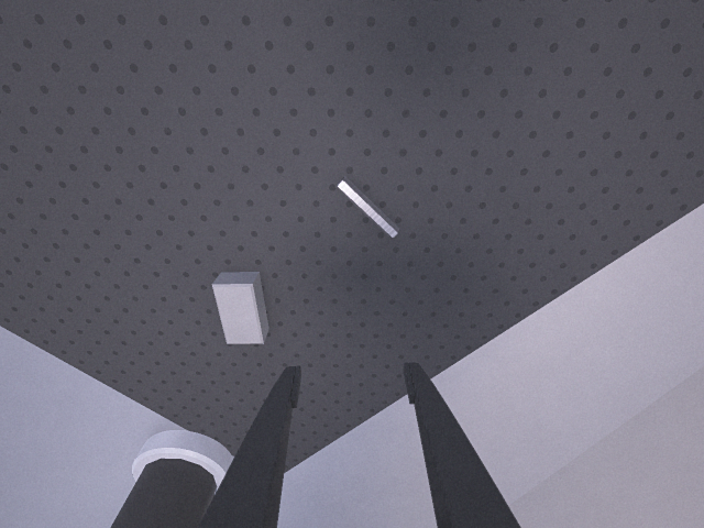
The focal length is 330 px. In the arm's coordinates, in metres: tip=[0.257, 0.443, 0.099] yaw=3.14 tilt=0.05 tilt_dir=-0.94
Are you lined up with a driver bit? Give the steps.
Driver bit: at (367, 207)
Where the gripper would land: (353, 249)
Offset right in the image: about 0.010 m
Offset up in the image: about 0.032 m
Image right, in the arm's axes = (cos(yaw), sin(yaw)) = (cos(3.14), sin(3.14)) = (-1.000, 0.002)
Image up, in the arm's axes = (-sin(yaw), cos(yaw)) = (-0.002, -1.000)
Move = offset right * image right + offset up * image up = 0.010 * (-1.000, 0.002) + 0.032 * (-0.002, -1.000) = (-0.010, -0.032) m
Target = tip + move = (0.257, 0.443) + (-0.010, -0.032) = (0.247, 0.411) m
Length of the move = sqrt((-0.010)^2 + (-0.032)^2) = 0.034 m
Lined up (within 0.02 m)? 0.034 >= 0.02, so no
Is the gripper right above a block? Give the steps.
Block: at (241, 307)
Where the gripper would land: (353, 249)
Offset right in the image: about -0.076 m
Offset up in the image: about -0.032 m
Image right, in the arm's axes = (cos(yaw), sin(yaw)) = (cos(3.14), sin(3.14)) = (-1.000, 0.002)
Image up, in the arm's axes = (-sin(yaw), cos(yaw)) = (-0.002, -1.000)
Move = offset right * image right + offset up * image up = -0.076 * (-1.000, 0.002) + (-0.032) * (-0.002, -1.000) = (0.076, 0.032) m
Target = tip + move = (0.257, 0.443) + (0.076, 0.032) = (0.333, 0.475) m
Length of the move = sqrt(0.076^2 + 0.032^2) = 0.082 m
Lined up (within 0.02 m)? 0.082 >= 0.02, so no
